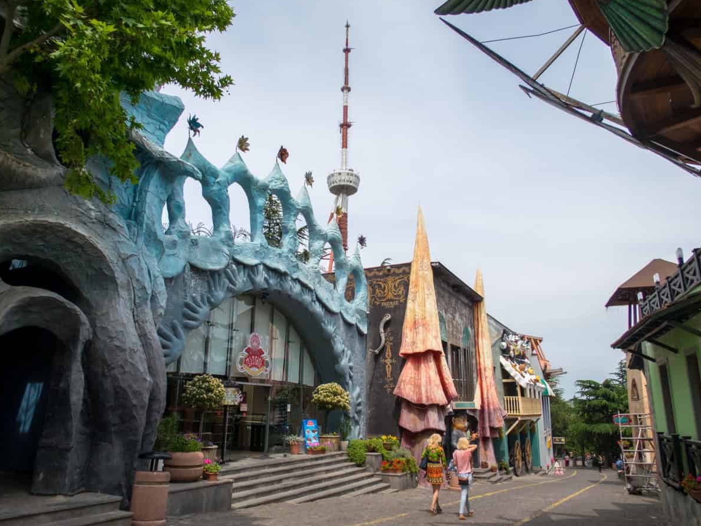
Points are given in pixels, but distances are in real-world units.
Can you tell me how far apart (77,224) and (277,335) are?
352 inches

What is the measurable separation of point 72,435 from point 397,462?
415 inches

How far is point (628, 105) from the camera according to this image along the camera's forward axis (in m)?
7.03

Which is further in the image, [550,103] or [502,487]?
[502,487]

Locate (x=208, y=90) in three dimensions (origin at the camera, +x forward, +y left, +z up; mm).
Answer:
(7217, 1988, 2414)

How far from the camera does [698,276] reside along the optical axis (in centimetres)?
977

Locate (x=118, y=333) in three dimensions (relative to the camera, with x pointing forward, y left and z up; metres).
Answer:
(8.35, 3.77, -1.15)

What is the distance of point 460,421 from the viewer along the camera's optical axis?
37.1ft

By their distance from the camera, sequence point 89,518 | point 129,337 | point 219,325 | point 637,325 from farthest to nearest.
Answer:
1. point 219,325
2. point 637,325
3. point 129,337
4. point 89,518

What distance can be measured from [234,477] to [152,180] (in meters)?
6.77

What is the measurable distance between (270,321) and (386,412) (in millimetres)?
5820

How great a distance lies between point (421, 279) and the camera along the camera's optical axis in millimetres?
19195

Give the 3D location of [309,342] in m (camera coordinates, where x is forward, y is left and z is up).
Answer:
(17.50, 1.41, -2.70)

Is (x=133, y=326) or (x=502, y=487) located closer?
(x=133, y=326)

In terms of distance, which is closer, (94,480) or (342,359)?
(94,480)

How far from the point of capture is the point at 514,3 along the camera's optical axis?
20.2 feet

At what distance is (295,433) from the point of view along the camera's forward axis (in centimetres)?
1704

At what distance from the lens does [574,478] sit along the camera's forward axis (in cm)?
2758

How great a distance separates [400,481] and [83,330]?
1107 cm

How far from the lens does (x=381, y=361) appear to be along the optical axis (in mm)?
19347

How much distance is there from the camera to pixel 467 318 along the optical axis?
2528 centimetres

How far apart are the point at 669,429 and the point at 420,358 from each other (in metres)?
7.58

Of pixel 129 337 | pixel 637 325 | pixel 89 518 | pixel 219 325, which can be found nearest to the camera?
pixel 89 518
